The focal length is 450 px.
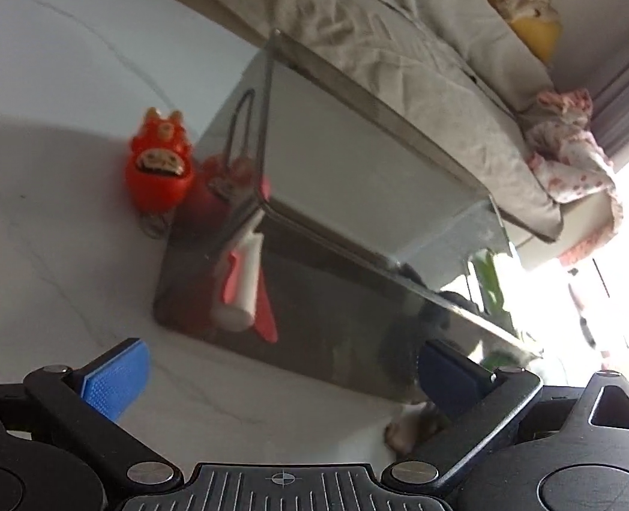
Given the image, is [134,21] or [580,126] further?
[580,126]

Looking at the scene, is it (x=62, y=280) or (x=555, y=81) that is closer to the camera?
(x=62, y=280)

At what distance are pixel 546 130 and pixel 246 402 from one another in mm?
1675

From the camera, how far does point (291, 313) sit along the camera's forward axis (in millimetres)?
297

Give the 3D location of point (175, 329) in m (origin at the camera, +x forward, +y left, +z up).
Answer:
(0.310, 0.099, -0.054)

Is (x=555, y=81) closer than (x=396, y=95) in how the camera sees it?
No

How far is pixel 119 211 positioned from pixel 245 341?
0.464 ft

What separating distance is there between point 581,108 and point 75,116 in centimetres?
192.1

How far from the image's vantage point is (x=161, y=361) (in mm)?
291

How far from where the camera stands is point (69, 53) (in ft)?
1.213

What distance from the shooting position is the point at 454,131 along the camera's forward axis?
1200 millimetres

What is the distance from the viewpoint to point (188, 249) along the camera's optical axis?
11.43 inches

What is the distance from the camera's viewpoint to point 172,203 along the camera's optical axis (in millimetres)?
337

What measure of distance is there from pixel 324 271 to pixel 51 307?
17.7 cm

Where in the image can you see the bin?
(340,210)

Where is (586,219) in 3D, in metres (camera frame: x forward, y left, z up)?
(1.478, -1.032, 0.122)

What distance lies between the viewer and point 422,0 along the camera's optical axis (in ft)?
4.705

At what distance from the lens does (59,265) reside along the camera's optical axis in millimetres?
273
